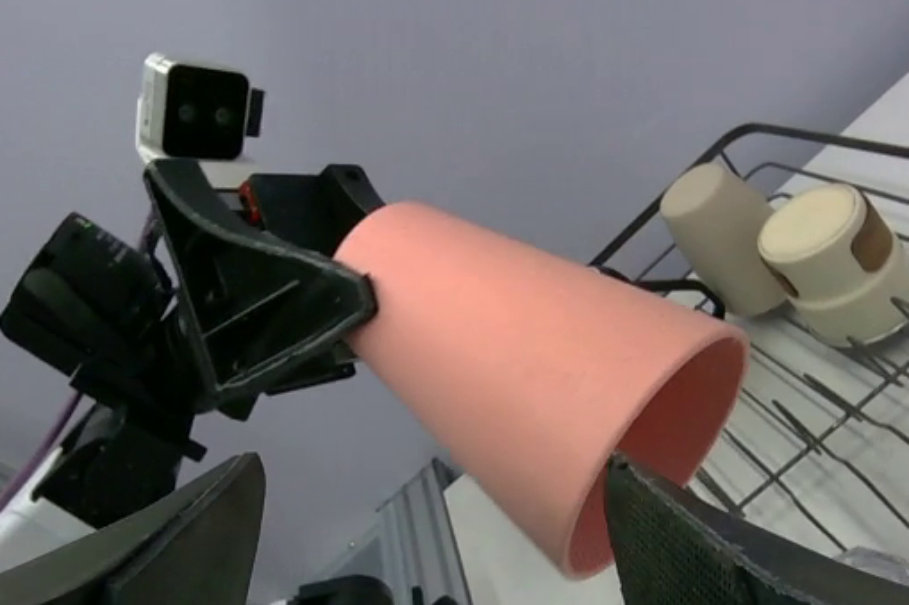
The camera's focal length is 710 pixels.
- Up or down in the image: which way must the beige cup near (x=836, y=256) move to reach the dish rack near (x=833, y=434)?
- Down
- Is the beige cup near (x=836, y=256) horizontally offset to the right of the gripper? Answer yes or no.
- Yes
- Quick check: is the dish rack near (x=833, y=434) left or right of the hand in the frame?
- Right
